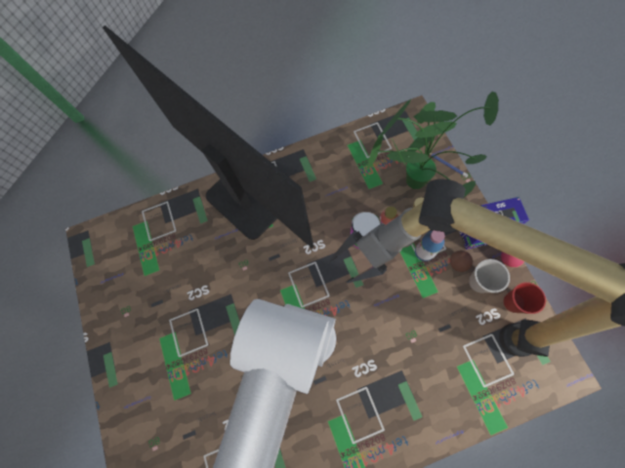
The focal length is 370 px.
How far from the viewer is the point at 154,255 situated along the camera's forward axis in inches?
41.41

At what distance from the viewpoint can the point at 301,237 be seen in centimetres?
89.7

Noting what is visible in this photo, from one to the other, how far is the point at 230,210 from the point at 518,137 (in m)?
1.832

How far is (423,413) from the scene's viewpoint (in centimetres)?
87.9

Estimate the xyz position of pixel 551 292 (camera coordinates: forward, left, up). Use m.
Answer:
(1.833, -1.190, -0.294)

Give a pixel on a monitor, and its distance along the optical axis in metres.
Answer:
(226, 157), 0.823 metres

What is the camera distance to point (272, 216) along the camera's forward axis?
1056 millimetres

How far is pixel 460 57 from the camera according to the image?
2328 millimetres

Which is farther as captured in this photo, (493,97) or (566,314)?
(493,97)

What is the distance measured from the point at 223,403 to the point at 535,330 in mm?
733

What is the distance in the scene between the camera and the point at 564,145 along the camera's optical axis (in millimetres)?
2085

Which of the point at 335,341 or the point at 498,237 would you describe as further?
the point at 335,341

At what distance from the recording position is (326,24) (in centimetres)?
248.5

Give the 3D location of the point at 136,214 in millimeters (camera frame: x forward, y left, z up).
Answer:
(1097, 526, 57)

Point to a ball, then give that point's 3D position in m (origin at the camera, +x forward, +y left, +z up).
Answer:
(461,260), at (0.935, -0.379, -0.068)

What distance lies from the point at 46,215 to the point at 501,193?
8.540 ft

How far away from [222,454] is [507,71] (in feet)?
8.456

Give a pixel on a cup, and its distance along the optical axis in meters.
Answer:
[489, 277], 0.964 meters

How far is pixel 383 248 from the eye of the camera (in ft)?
2.244

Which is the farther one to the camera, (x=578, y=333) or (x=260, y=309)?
(x=578, y=333)
